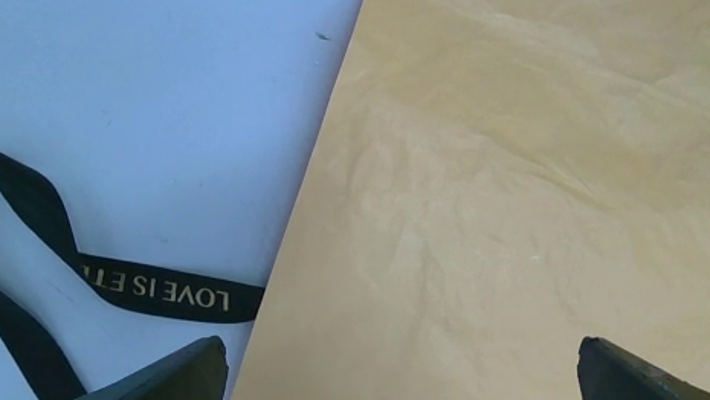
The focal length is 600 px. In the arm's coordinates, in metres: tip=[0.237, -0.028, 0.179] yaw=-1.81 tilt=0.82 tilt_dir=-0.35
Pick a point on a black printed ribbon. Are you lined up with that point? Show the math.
Black printed ribbon: at (37, 199)
Spot straight below the gripper: (368, 293)
Error right in the picture: about -0.158 m
Error up in the picture: about 0.047 m
Picture right, in the arm's axes = (cos(yaw), sin(yaw)) = (cos(-1.81), sin(-1.81)) = (-0.237, -0.972)
Picture up, in the arm's axes = (-sin(yaw), cos(yaw)) = (0.972, -0.237)
Move = error right * picture right + error up * picture up = -0.158 * (-0.237, -0.972) + 0.047 * (0.972, -0.237) = (0.083, 0.142) m
New position = tip + move = (0.237, -0.028) + (0.083, 0.142) = (0.320, 0.114) m
Distance to move = sqrt(0.083^2 + 0.142^2) = 0.164 m
Lined up (within 0.02 m)? 0.164 >= 0.02, so no
